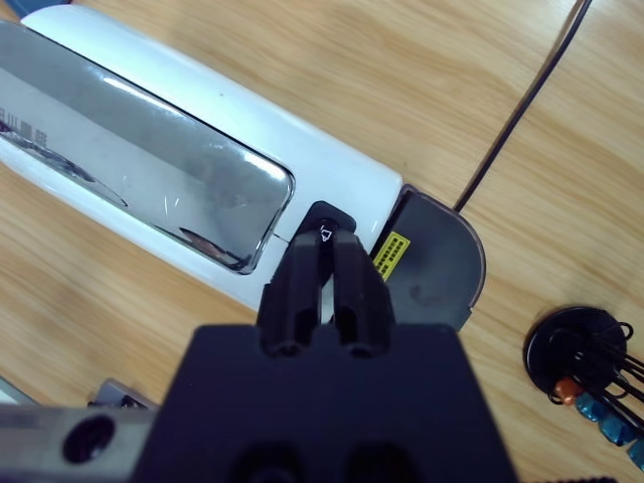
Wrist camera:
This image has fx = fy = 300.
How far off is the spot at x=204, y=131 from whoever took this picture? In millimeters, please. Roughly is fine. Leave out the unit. 124
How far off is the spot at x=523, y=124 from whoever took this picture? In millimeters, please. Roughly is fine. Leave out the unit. 305
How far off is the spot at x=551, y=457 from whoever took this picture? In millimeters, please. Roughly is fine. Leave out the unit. 357
